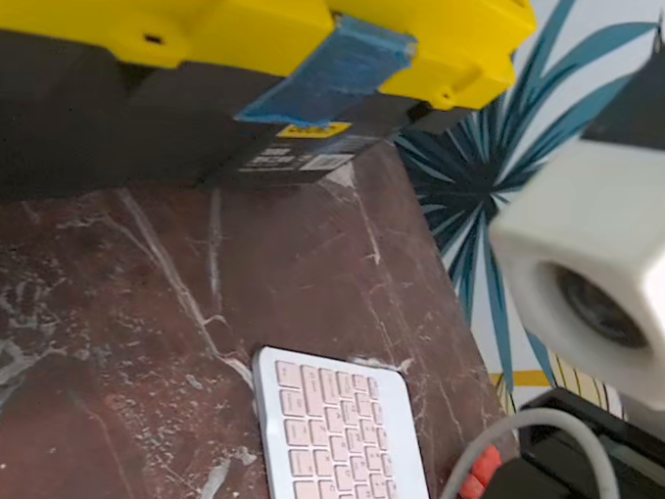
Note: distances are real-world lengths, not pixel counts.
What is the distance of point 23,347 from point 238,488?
0.12 m

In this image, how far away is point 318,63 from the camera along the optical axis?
25.5cm

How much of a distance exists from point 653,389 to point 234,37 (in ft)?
0.53

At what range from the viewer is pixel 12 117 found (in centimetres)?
22.1

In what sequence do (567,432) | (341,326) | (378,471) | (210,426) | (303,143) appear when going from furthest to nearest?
(341,326)
(378,471)
(303,143)
(210,426)
(567,432)

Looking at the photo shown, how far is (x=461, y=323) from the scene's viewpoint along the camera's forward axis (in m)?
0.61

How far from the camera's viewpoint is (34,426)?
25.9 centimetres

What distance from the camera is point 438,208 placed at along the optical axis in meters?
0.69

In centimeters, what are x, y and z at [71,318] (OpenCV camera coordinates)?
(-11.6, 3.0, 29.4)

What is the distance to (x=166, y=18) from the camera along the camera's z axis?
19.1 cm

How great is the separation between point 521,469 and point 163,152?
221 millimetres

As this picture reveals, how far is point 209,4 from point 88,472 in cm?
17.9

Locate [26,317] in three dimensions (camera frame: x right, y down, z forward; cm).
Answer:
(-12.8, 2.8, 27.9)

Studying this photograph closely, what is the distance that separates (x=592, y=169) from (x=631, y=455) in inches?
3.01

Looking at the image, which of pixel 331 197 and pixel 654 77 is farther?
pixel 331 197

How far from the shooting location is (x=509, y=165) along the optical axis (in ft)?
2.12

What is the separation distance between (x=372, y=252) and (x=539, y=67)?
0.24 metres

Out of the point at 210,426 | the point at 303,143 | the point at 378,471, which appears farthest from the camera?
the point at 378,471

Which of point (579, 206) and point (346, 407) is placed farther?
point (346, 407)

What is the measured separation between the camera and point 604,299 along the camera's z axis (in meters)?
0.10

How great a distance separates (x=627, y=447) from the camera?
14.6cm

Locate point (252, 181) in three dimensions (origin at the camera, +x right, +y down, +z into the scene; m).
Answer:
(-0.048, -0.035, 0.414)

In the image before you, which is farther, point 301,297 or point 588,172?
point 301,297
